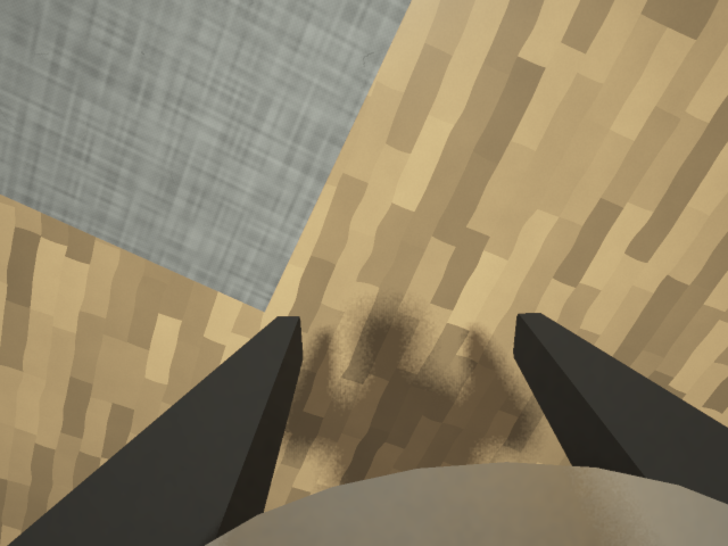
Operator: Out of the spot at (667, 58) and the spot at (100, 223), which is closer in? Answer in JSON.
Robot: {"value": "spot at (667, 58)"}
Operator: So is the spot at (299, 5) further from the camera than 10cm, would you say? Answer in JSON.
Robot: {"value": true}
Operator: What's the spatial distance between the spot at (299, 5) and the spot at (598, 178)? Use cm. Round it. Answer in JSON.
Robot: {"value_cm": 15}
Operator: Measure the straight-line distance from the spot at (561, 241) to the spot at (100, 223). Use cm. Round it. Answer in JSON.
Robot: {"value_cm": 22}
Operator: Quick sanity check: the spot at (561, 241) more than 10cm out from the camera? Answer in JSON.
Robot: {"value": true}
Operator: the camera and the spot at (695, 57) less than 10cm apart? Answer in JSON.
Robot: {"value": false}
Operator: In this picture, how far from the camera is the spot at (598, 178)? Use cm. Round it. Answer in JSON.
Robot: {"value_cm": 21}
